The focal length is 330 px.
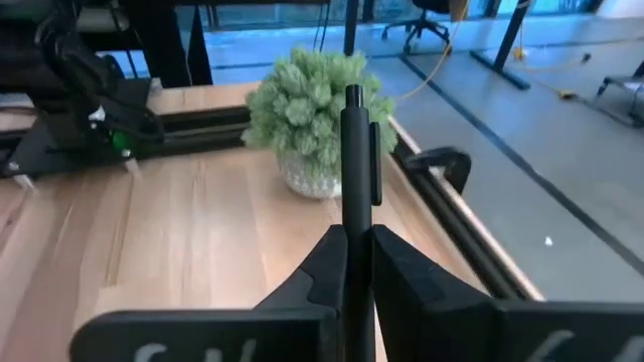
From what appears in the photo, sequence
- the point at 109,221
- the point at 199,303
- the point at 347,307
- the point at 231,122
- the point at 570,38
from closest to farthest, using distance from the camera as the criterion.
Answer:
the point at 347,307
the point at 199,303
the point at 109,221
the point at 231,122
the point at 570,38

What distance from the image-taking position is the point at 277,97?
11.22 inches

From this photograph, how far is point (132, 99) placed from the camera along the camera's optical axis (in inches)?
16.84

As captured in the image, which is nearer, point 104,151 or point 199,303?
point 199,303

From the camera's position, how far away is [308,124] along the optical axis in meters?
0.275

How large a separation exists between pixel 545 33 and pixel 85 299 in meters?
4.618

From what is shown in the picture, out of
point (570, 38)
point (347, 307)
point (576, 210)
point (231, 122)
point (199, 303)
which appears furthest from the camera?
point (570, 38)

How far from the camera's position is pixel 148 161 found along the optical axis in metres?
0.387

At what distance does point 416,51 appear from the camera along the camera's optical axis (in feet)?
10.353

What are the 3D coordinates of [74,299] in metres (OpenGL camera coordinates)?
(-0.203, -0.093, -0.257)

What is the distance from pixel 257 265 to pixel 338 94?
6.52 inches

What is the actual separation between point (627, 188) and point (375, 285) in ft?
7.545

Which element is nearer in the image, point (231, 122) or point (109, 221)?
point (109, 221)

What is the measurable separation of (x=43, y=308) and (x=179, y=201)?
13.6 cm

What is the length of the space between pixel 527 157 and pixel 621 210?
0.507 metres

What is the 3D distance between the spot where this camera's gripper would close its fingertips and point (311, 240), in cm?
20.7

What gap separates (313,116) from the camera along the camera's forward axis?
0.893 feet

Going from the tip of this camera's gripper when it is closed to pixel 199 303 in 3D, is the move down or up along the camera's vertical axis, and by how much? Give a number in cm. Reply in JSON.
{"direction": "down", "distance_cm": 7.8}

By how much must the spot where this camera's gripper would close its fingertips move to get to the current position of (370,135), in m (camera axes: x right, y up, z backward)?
(0.004, 0.035, -0.007)

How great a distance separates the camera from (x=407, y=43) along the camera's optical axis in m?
3.181

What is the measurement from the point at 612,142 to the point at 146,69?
2.632m

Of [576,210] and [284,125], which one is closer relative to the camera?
[284,125]

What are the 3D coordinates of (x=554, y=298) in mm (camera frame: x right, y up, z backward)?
(866, -444, -1237)

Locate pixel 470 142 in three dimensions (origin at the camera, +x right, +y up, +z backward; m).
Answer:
(0.874, 0.249, -2.007)

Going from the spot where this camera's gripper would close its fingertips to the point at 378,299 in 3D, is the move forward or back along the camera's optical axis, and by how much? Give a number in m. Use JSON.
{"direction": "back", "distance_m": 0.025}

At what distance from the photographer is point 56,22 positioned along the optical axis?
0.294 meters

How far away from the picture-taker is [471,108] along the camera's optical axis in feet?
7.687
